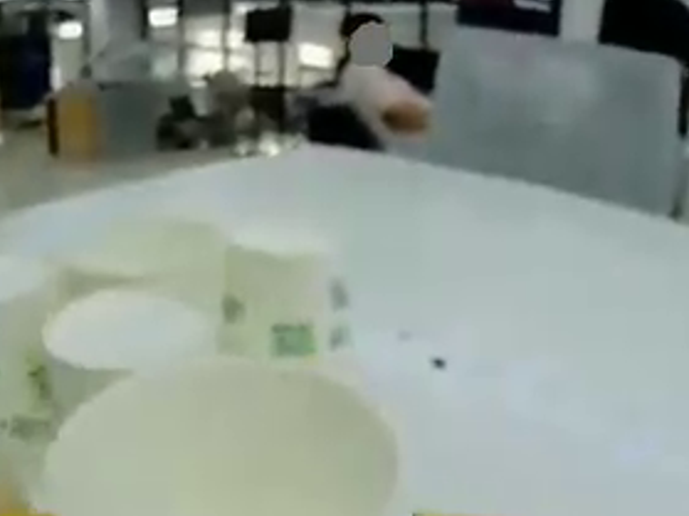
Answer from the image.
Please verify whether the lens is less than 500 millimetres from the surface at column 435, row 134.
no
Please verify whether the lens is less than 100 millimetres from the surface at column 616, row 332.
no
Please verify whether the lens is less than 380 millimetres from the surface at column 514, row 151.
no
